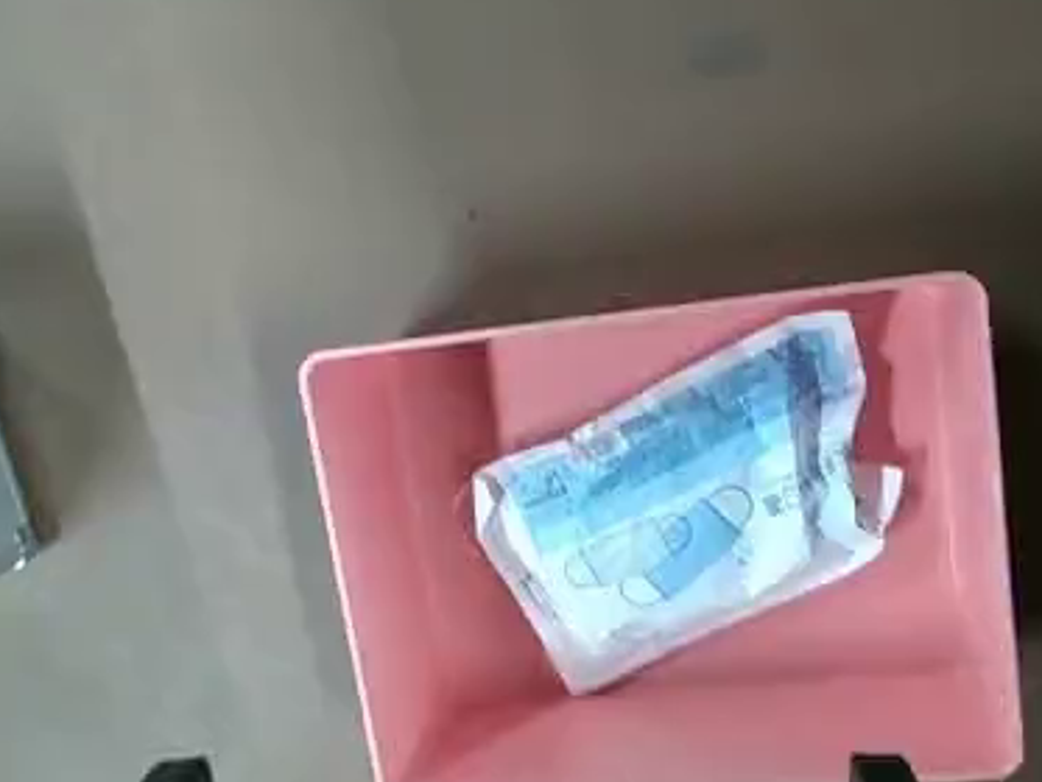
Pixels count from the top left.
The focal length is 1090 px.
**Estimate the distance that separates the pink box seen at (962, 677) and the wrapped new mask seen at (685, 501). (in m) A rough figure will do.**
0.18 meters

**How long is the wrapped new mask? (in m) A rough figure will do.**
0.21 meters

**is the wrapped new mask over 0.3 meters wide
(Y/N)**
N

